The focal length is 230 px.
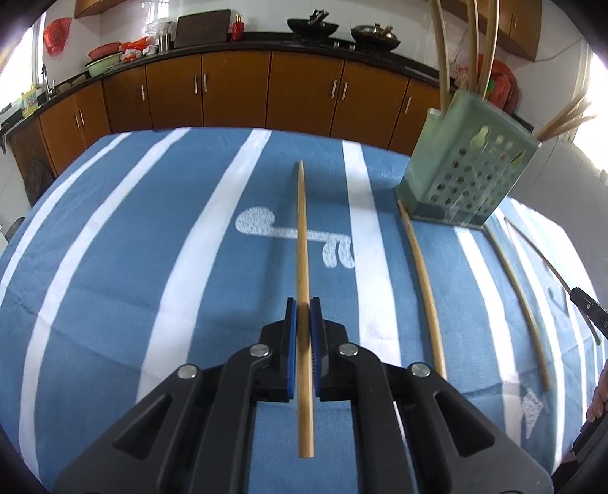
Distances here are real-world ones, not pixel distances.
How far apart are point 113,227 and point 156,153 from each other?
0.439 ft

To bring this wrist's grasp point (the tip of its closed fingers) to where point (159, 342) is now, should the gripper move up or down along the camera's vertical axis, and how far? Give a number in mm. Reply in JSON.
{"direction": "down", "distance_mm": 22}

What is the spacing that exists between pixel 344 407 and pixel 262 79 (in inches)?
51.11

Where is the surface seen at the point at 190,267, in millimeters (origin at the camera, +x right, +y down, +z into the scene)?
(-79, 13, 149)

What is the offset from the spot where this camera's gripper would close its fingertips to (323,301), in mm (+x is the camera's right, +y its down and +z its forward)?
(13, 0, 18)

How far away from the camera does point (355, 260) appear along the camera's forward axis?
0.570ft

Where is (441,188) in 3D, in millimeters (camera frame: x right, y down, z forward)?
(132, -57, 190)

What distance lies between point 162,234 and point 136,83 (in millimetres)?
1447

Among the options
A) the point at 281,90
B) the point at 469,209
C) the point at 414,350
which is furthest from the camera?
the point at 281,90

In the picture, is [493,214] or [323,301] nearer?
[323,301]

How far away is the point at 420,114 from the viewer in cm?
106.6

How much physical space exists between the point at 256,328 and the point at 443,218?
214mm

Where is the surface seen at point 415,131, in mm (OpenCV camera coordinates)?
(671, -698, 1155)

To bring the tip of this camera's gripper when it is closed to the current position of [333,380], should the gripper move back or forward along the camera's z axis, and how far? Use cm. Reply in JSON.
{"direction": "back", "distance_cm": 6.4}

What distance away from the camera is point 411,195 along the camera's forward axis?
213 mm

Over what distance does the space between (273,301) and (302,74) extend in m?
1.213

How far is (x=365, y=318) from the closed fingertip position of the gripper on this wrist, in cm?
4.4

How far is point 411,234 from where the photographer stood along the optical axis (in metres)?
0.195

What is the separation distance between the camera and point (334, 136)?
1230mm

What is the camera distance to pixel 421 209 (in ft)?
0.691

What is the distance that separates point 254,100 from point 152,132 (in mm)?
976

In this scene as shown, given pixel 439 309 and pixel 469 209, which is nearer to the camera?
pixel 439 309

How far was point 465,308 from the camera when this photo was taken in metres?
0.156

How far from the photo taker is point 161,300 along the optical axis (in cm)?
13.0

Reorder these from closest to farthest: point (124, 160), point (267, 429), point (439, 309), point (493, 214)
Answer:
point (267, 429)
point (439, 309)
point (124, 160)
point (493, 214)

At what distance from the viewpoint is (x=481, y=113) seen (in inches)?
4.67

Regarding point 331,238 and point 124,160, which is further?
point 124,160
